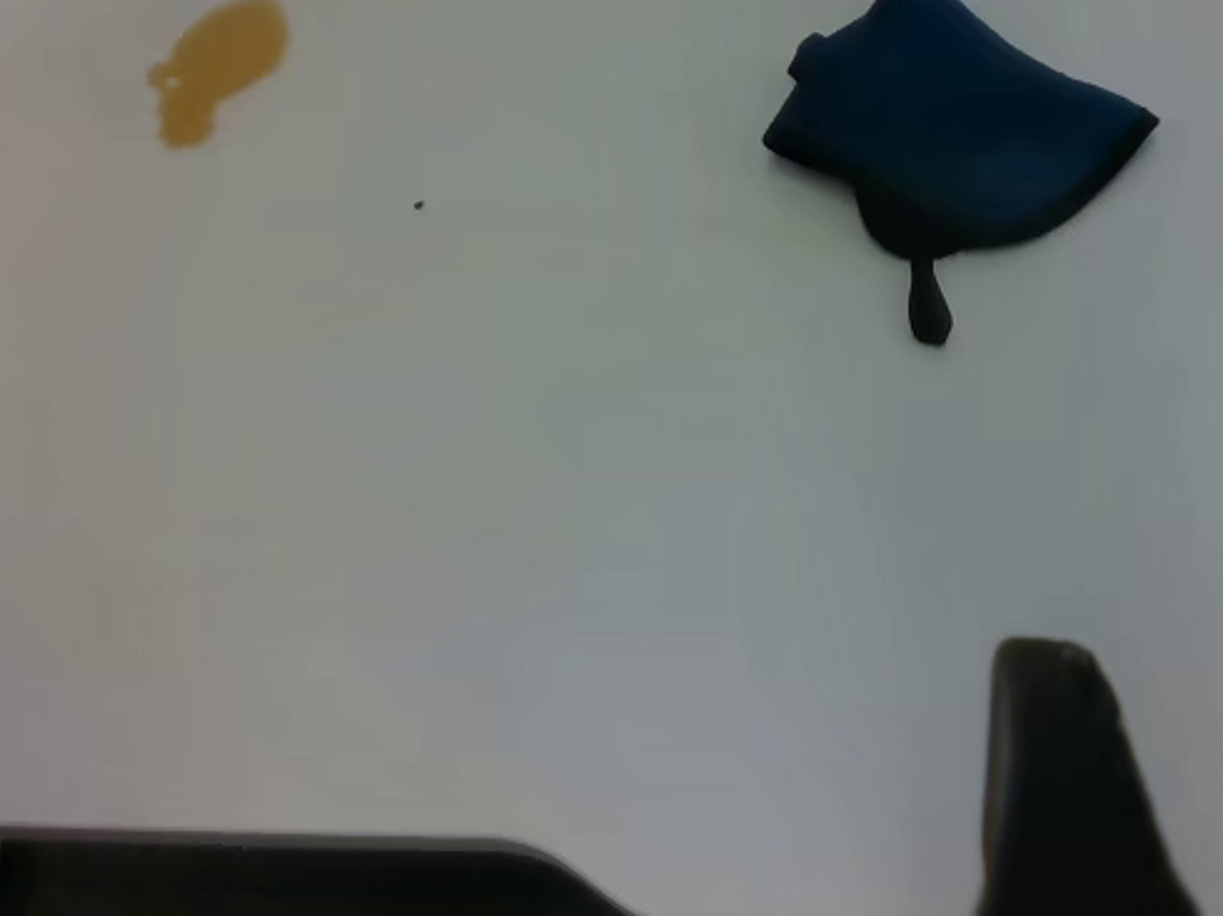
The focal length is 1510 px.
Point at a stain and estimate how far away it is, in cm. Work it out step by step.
Location: (233, 48)
Edges: (159, 123), (278, 5)
Size in the image = √((278 - 159)² + (123 - 5)²) = 168 px
Real size ≈ 7.4 cm
Distance from the camera = focal length · real size / size in the image = 1510 · 7.4 / 168 = 66.5 cm
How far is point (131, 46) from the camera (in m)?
0.654
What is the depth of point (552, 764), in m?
0.479
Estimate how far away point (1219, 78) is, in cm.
60.5
